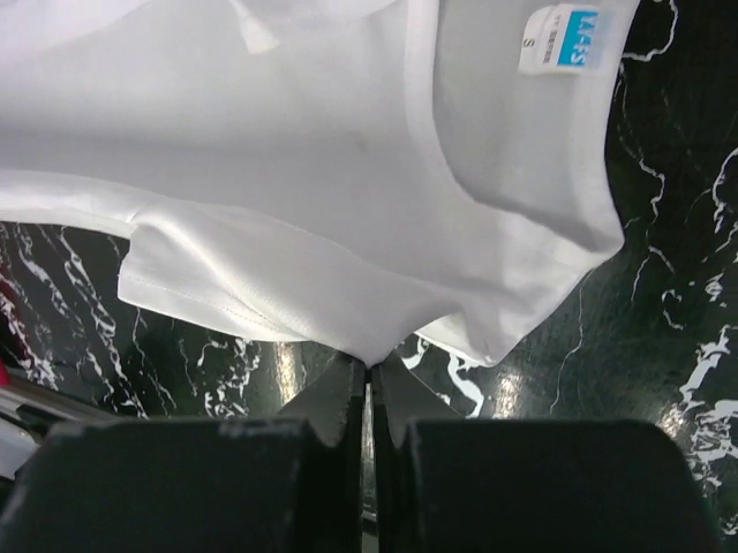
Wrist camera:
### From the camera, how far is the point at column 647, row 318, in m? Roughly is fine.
It's 0.22 m away.

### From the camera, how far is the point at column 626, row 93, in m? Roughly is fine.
It's 0.18 m away.

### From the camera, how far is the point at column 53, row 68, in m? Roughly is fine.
It's 0.27 m away.

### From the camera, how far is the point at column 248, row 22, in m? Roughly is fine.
It's 0.21 m away.

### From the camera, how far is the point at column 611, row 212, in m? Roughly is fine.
It's 0.20 m away.

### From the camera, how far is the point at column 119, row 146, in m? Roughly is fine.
It's 0.28 m away.

